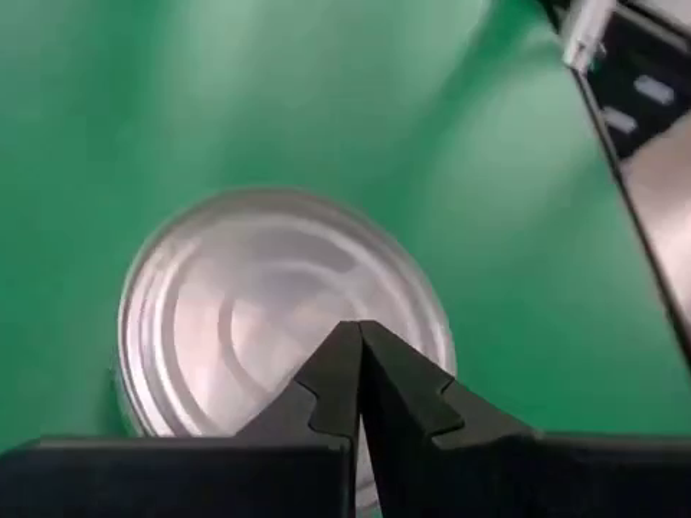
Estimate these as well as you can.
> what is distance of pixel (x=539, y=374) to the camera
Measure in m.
0.192 m
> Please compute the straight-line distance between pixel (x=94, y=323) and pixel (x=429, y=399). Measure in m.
0.098 m
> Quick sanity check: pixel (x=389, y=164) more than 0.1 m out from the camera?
Yes
